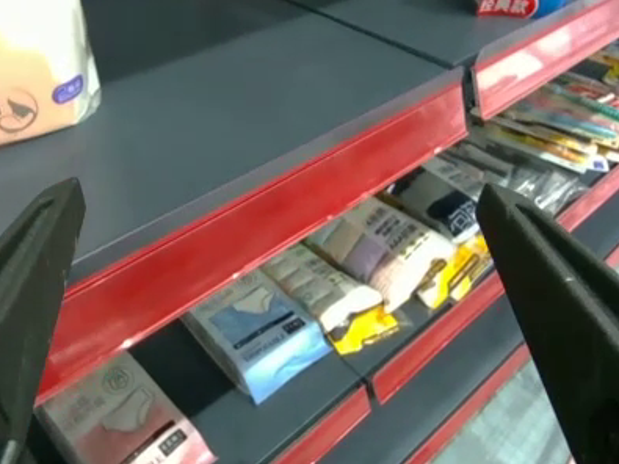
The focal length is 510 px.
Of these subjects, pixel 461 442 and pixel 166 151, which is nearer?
pixel 166 151

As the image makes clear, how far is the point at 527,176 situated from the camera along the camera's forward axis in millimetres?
905

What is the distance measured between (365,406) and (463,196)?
0.328 m

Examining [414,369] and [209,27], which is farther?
[414,369]

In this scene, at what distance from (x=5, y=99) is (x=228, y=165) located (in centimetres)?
12.9

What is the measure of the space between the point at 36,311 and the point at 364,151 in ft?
0.840

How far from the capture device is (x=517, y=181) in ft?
2.912

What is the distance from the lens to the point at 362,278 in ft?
2.434

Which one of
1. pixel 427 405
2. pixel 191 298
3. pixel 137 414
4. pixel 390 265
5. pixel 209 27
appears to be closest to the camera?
pixel 191 298

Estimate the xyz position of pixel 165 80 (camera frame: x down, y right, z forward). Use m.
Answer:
(-0.107, -0.102, 0.350)

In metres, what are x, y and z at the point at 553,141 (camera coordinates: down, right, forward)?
(-0.170, 0.455, 1.026)

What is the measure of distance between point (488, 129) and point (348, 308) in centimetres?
53.2

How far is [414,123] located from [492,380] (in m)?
0.937

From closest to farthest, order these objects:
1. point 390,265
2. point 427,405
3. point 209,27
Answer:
1. point 209,27
2. point 390,265
3. point 427,405

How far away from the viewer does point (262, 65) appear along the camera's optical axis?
0.371 meters

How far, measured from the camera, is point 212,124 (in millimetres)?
311

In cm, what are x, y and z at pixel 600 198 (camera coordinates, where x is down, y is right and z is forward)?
(-6.2, 52.4, 100.4)

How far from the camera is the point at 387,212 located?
30.65 inches

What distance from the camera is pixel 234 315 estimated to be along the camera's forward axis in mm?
668

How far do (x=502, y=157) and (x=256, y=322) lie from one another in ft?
1.814

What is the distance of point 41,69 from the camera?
266 millimetres

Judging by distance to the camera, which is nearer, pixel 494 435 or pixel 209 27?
pixel 209 27

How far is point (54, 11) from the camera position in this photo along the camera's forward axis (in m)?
0.253
